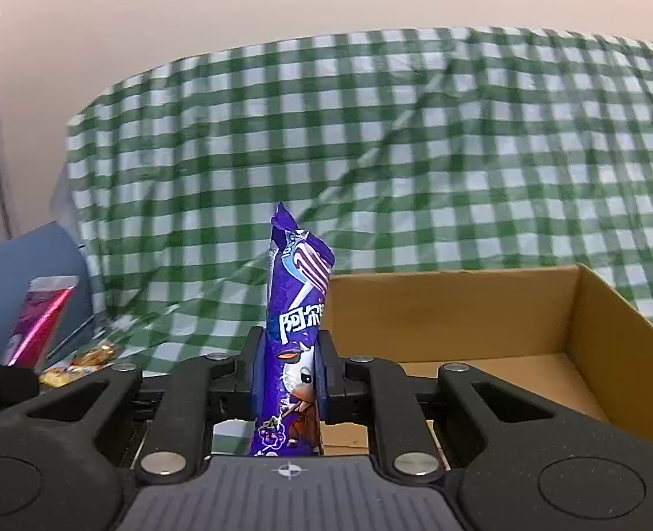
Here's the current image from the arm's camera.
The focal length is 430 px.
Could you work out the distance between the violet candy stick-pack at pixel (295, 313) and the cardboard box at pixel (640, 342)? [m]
about 0.30 m
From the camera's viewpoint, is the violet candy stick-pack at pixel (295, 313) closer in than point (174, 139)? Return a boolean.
true
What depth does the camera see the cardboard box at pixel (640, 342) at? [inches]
about 11 in
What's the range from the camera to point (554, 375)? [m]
about 0.39 m
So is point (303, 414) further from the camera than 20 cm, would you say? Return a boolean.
false
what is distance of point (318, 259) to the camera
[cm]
about 16 cm
